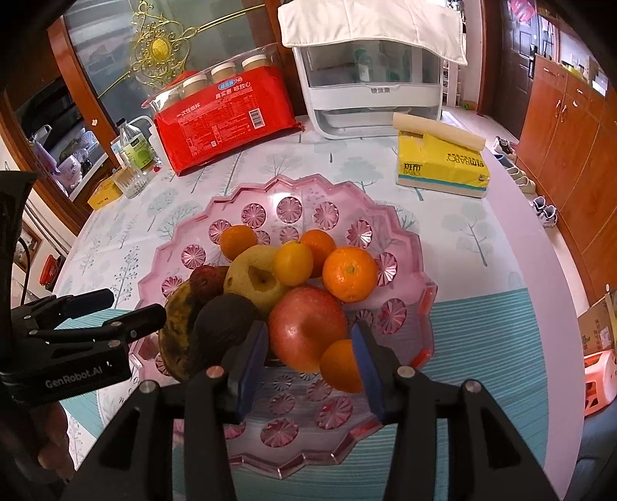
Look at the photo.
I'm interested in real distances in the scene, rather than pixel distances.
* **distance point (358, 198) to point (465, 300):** 15.3 cm.
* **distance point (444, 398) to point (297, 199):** 22.9 cm.
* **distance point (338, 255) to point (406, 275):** 5.6 cm.
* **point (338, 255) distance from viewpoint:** 18.3 cm.
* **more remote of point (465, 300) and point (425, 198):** Point (425, 198).
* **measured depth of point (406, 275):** 17.3 cm.
